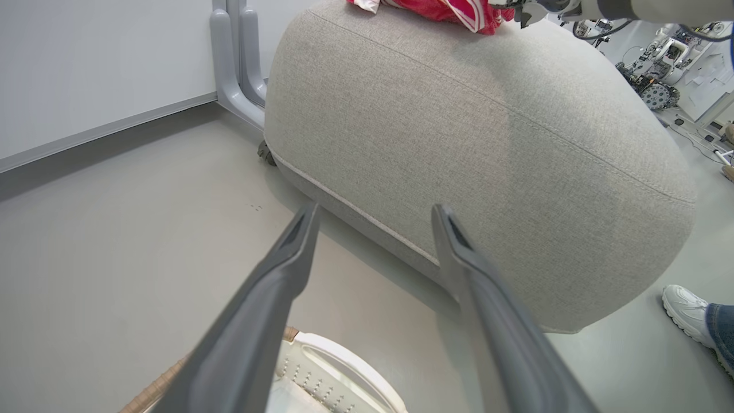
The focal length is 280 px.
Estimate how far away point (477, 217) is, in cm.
33.5
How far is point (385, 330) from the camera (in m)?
0.445
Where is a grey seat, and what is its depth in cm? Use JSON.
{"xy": [487, 144], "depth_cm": 30.1}
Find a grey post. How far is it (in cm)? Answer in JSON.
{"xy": [235, 63], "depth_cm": 59.9}
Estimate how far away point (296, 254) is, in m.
0.090
